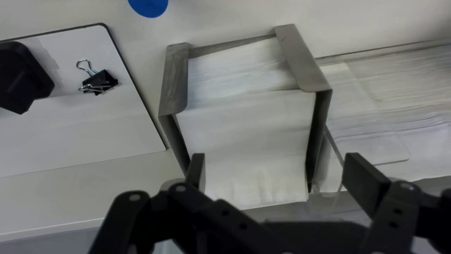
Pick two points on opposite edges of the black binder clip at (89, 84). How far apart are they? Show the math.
True size ≈ 2.8 cm
Endpoints: (85, 93), (98, 71)
Size in the image = sqrt((98 - 85)^2 + (93 - 71)^2) = 26 px
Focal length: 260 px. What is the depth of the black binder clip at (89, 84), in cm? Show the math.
Distance = focal length * true size / size in the image = 260 * 2.8 / 26 = 28.0 cm
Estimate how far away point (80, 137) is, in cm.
36.1
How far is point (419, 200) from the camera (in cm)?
10.6
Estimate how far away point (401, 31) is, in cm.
29.1
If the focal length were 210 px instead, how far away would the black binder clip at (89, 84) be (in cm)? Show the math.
Distance = focal length * true size / size in the image = 210 * 2.8 / 26 = 22.6 cm
